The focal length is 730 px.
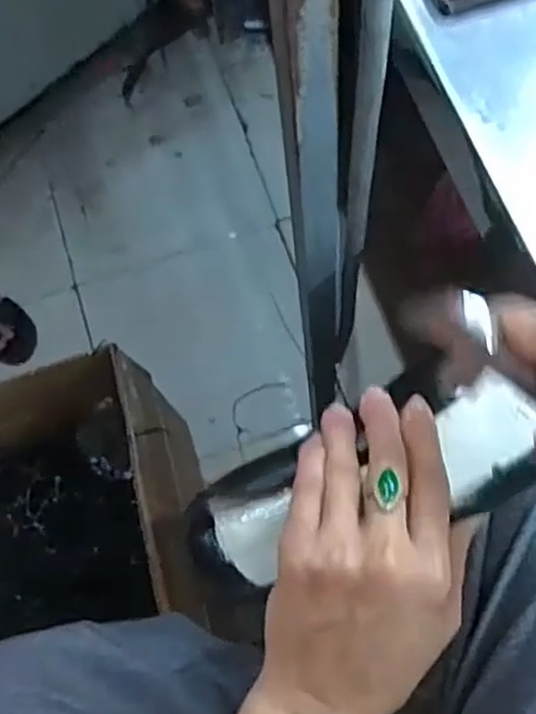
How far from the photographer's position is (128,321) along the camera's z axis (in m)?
1.377

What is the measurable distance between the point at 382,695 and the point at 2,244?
1.340 meters

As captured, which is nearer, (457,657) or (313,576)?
(313,576)

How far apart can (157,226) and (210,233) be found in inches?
4.07

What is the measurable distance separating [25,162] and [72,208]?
0.147 m

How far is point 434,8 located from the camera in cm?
58.9

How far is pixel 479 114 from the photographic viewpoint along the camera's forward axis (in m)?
0.537

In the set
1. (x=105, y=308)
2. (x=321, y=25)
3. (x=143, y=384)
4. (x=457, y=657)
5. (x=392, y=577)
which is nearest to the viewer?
(x=392, y=577)

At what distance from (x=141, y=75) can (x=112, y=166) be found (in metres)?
0.212

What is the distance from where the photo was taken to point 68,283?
4.631 feet

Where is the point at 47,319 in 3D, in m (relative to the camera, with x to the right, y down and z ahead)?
(-0.402, -0.068, 1.392)

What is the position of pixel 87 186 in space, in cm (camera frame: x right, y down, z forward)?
(-35.0, -33.4, 147.6)

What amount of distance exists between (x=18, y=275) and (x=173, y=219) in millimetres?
307

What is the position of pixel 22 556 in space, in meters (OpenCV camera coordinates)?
(-0.317, 0.260, 0.983)

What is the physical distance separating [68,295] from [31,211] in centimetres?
20.0

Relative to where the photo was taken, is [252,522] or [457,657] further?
[457,657]

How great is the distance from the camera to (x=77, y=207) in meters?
1.460

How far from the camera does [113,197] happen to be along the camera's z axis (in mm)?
1466

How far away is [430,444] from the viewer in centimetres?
32.7

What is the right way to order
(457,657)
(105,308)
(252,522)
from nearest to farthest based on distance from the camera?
(252,522), (457,657), (105,308)

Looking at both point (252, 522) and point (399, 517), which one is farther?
point (252, 522)

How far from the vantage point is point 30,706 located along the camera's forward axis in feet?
1.566

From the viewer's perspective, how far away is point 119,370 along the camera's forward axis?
92.7 centimetres
